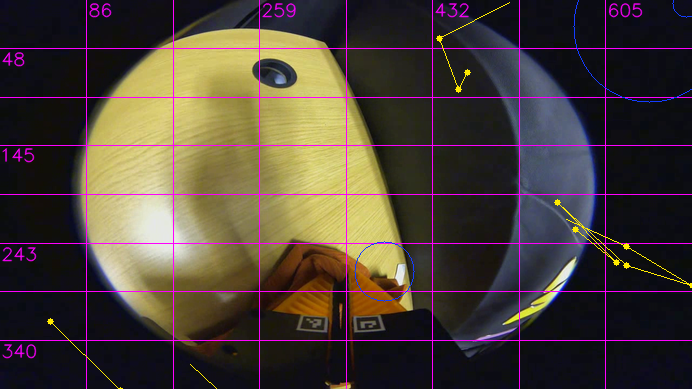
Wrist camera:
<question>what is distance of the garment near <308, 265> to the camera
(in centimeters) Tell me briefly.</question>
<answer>That's 12 centimetres.</answer>
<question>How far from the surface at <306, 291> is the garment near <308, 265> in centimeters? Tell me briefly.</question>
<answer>The distance is about 3 centimetres.</answer>
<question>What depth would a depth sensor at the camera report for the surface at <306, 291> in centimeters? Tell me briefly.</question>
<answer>About 9 centimetres.</answer>
